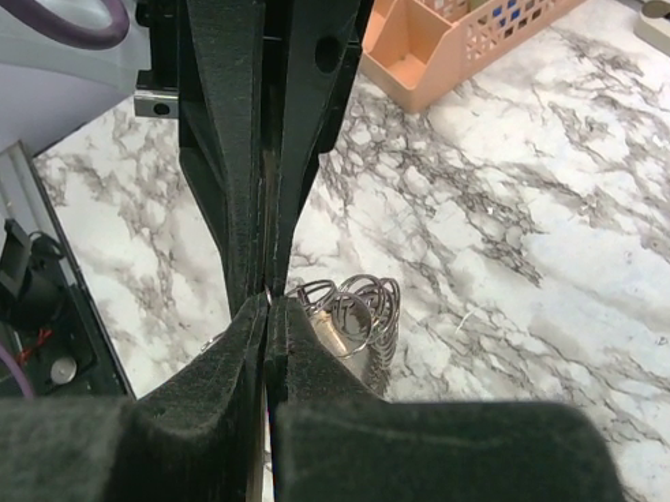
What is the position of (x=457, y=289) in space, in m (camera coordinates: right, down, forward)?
(0.115, 0.036, 0.518)

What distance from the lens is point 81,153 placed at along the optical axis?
70.2 centimetres

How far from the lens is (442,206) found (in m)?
0.562

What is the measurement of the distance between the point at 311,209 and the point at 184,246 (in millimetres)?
150

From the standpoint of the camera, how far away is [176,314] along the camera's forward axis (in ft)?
1.842

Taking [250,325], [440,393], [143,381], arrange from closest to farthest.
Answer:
[250,325], [440,393], [143,381]

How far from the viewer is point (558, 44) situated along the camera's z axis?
633mm

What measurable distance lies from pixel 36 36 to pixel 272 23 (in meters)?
0.162

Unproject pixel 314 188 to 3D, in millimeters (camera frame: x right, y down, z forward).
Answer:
(-23, -70, 601)

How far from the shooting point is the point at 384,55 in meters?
0.641

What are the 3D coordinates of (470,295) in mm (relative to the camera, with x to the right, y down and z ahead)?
(126, 41, 513)

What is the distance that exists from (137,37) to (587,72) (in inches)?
20.91

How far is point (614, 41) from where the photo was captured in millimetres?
620

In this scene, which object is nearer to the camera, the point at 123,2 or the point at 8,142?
the point at 123,2

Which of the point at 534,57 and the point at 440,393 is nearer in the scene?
the point at 440,393

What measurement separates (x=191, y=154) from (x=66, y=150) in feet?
2.033

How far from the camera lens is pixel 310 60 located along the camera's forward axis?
146 mm

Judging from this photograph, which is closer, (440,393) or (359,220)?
(440,393)

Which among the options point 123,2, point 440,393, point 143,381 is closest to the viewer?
point 123,2

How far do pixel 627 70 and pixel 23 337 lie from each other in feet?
2.377

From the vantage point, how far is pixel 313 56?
145 millimetres

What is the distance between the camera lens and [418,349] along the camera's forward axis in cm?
49.8

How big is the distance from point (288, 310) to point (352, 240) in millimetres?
437
